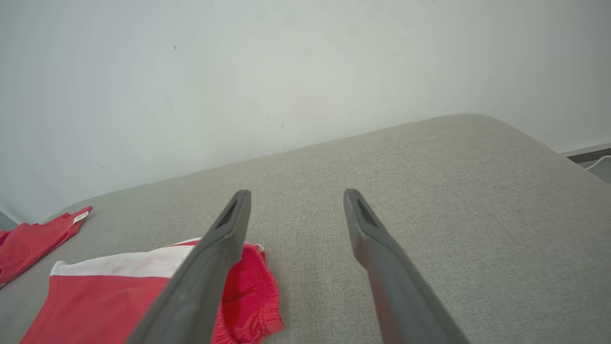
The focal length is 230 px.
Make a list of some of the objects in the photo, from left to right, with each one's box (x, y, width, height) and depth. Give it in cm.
red and white garment: [21, 238, 263, 106]; 26.1 cm
red cloth: [211, 244, 73, 100]; 19.6 cm

